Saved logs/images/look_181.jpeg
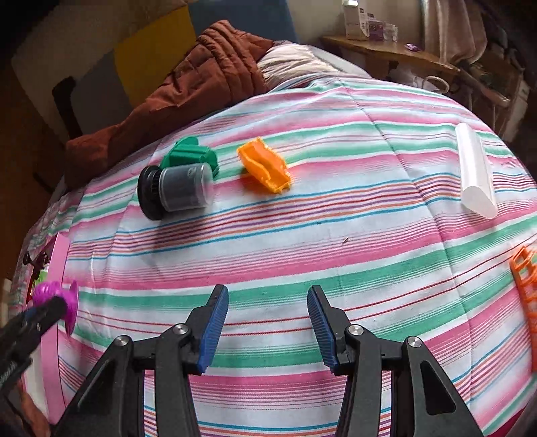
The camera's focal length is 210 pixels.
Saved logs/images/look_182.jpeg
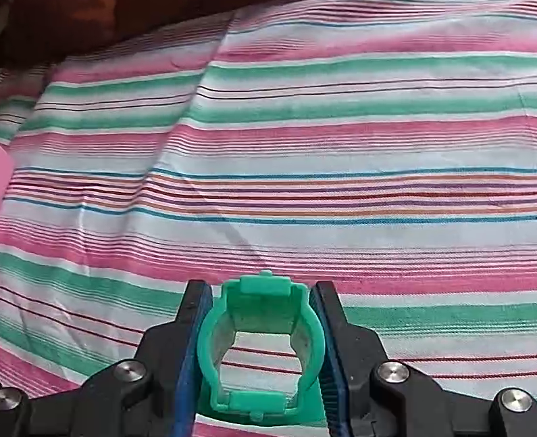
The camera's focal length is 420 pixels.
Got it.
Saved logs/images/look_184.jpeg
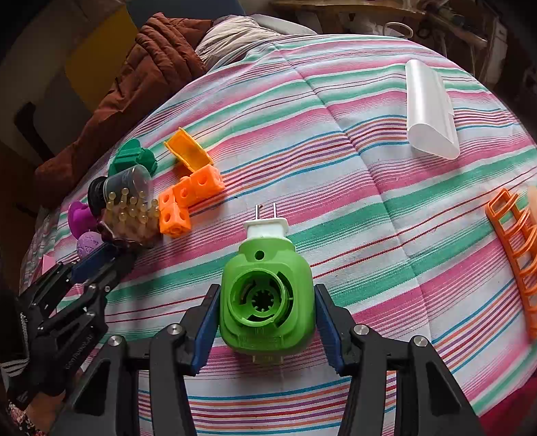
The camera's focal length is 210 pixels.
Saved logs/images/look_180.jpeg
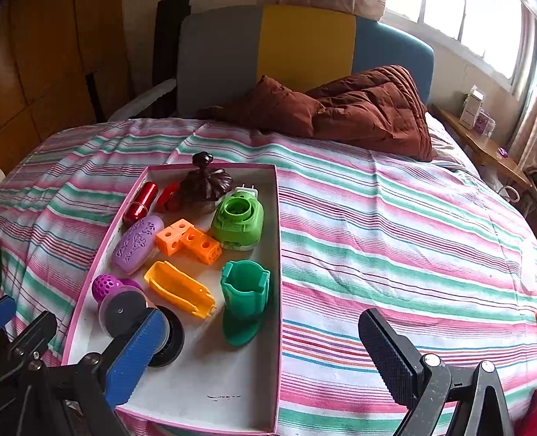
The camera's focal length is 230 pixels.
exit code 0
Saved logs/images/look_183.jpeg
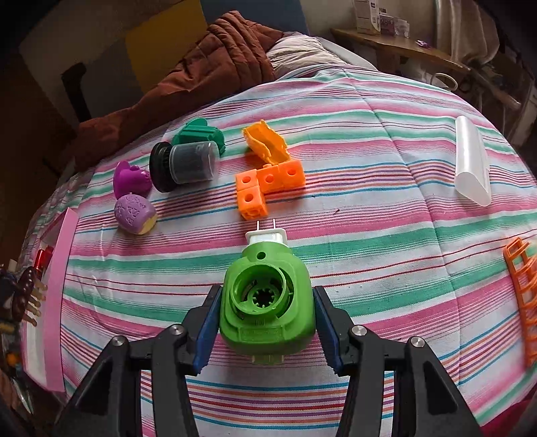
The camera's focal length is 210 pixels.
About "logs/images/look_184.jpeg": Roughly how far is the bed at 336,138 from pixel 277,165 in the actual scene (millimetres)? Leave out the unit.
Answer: 57
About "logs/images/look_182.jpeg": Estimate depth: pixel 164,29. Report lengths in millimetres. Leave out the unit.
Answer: 373
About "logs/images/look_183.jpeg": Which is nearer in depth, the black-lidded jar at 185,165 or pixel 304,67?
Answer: black-lidded jar at 185,165
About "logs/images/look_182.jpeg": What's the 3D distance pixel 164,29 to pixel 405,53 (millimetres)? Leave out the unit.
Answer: 239
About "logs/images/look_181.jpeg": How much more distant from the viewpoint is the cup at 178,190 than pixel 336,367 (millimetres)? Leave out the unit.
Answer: 104
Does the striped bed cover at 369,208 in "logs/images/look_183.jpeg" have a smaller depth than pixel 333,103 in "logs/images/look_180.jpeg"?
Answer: yes
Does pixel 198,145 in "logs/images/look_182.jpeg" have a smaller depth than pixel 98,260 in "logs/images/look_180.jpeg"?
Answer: no
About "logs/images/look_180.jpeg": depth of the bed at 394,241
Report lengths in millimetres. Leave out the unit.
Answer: 279
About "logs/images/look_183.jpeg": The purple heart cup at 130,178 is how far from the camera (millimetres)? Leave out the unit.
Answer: 212
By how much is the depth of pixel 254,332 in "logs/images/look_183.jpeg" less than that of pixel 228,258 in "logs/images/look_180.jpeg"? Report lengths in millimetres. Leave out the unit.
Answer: 150
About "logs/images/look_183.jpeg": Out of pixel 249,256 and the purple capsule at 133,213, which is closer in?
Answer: pixel 249,256
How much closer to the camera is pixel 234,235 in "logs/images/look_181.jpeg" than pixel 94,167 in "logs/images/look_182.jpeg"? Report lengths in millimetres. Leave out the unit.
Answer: 113
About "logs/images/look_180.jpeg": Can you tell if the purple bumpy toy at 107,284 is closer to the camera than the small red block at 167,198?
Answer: yes
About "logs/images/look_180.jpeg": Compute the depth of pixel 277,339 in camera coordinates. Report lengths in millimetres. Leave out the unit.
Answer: 169
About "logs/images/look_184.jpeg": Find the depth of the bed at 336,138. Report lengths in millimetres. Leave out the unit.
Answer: 165
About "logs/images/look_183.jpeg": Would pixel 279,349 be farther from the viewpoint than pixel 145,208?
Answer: no
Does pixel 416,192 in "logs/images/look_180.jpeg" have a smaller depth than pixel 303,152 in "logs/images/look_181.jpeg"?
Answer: no
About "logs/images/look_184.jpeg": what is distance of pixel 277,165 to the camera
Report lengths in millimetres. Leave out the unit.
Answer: 170
